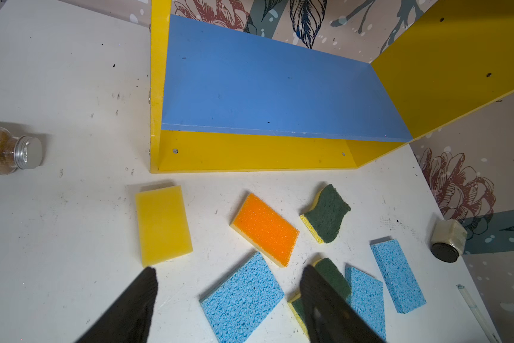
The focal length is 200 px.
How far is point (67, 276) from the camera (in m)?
0.263
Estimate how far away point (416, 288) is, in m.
0.421
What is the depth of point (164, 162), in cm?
35.7
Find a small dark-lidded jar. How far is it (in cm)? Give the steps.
Pixel: (447, 241)
Endpoints: (443, 261), (452, 219)
Size in pixels = sqrt((452 - 443)^2 + (261 - 219)^2) = 43 px
True size: about 10.6 cm
Distance from the camera = focal length * true size / size in pixels = 200 * 10.6 / 43 = 49.3 cm
